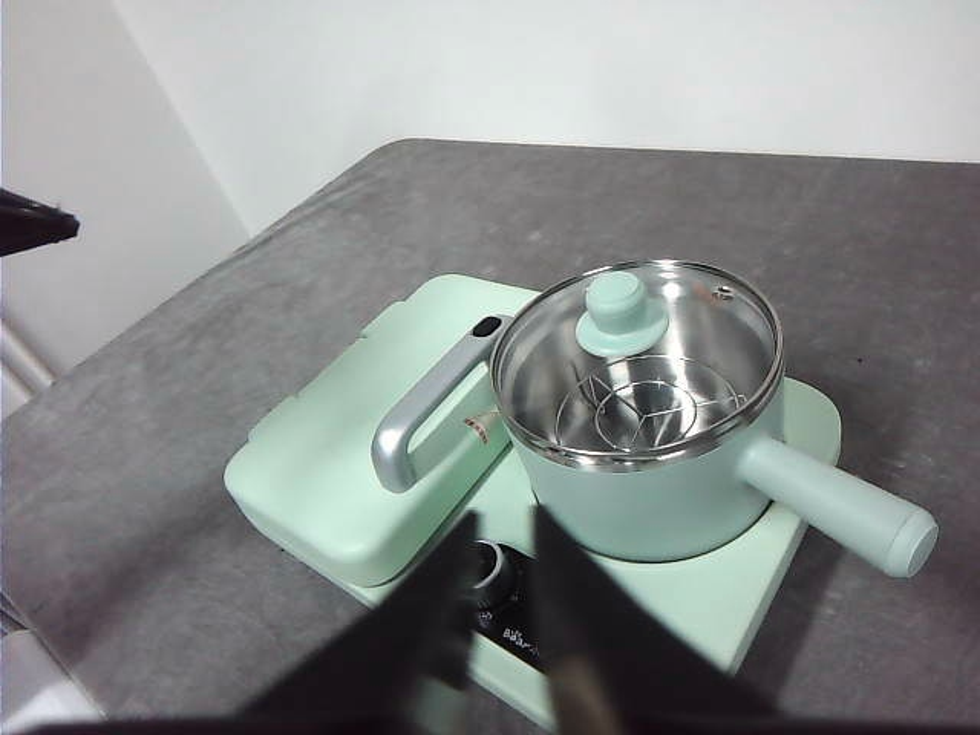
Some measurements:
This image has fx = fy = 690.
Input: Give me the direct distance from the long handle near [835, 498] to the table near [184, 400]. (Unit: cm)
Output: Roughly 63.6 centimetres.
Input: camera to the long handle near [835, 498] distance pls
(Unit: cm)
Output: Close to 30.6 centimetres.
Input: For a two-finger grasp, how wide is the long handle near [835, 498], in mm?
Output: Probably around 28 millimetres.
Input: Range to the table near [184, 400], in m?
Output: 0.724 metres from the camera.
